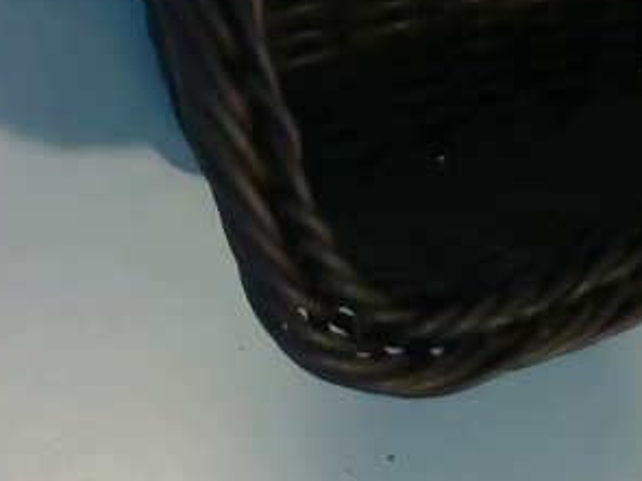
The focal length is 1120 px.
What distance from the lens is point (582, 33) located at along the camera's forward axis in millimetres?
244

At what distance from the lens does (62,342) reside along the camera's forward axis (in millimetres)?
221

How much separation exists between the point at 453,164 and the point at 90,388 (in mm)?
85

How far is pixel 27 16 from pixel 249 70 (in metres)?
0.067

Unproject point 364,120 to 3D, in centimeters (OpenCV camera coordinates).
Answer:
(0.9, -2.4, 23.0)

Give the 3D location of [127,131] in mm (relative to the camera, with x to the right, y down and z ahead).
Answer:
(-36, -21, 219)

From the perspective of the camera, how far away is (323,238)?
16.5cm

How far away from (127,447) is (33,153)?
61 millimetres

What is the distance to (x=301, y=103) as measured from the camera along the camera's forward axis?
0.735 feet

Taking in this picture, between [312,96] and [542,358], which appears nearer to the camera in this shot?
[542,358]

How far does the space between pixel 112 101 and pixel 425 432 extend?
10.2cm

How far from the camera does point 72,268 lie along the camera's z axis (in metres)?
0.219

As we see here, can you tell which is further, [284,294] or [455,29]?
[455,29]

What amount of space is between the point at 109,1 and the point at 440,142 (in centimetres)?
7.2

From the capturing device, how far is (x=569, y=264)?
0.181 metres

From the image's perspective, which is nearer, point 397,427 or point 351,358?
point 351,358

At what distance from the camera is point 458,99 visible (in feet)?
0.776

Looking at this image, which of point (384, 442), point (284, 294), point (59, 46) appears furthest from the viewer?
point (384, 442)

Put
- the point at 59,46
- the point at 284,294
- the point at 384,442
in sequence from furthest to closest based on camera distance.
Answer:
the point at 384,442
the point at 59,46
the point at 284,294

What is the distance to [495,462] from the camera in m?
0.265

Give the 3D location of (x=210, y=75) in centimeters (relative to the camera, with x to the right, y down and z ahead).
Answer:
(-1.5, -2.3, 15.9)

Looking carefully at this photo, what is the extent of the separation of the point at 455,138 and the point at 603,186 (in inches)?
1.62

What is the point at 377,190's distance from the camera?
22.8 centimetres
